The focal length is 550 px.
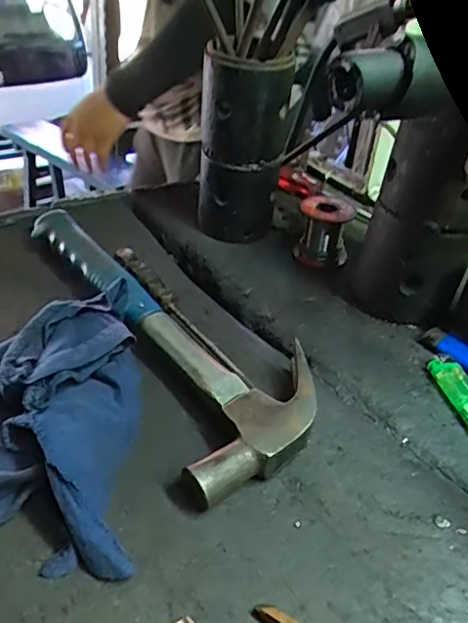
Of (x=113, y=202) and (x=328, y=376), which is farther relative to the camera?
(x=113, y=202)

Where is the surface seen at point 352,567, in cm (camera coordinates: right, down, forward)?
(6.5, 14.1, 29.7)

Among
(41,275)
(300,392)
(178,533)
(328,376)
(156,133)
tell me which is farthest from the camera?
(156,133)

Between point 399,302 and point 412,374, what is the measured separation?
7.1 cm

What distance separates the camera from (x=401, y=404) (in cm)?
39.5

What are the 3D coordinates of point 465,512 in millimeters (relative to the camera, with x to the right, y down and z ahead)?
(140, 121, 328)

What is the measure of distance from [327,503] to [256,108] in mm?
331

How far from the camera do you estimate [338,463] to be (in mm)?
354

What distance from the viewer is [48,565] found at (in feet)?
0.921

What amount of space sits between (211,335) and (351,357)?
11.4 centimetres

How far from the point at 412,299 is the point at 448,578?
0.228 metres

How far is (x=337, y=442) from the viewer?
1.203ft

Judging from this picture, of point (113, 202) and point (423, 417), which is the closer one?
point (423, 417)

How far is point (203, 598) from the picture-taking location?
0.279 m

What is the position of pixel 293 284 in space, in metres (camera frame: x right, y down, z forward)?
(0.056, -0.025, 0.518)

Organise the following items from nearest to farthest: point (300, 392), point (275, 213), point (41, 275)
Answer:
point (300, 392)
point (41, 275)
point (275, 213)

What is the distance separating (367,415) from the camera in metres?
0.393

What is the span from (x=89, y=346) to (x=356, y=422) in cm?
19.1

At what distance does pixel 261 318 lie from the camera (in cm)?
48.9

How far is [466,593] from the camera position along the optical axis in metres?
0.286

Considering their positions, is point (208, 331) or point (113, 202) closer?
point (208, 331)

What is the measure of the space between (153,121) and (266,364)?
2.398 feet

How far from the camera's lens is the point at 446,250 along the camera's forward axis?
1.422 ft
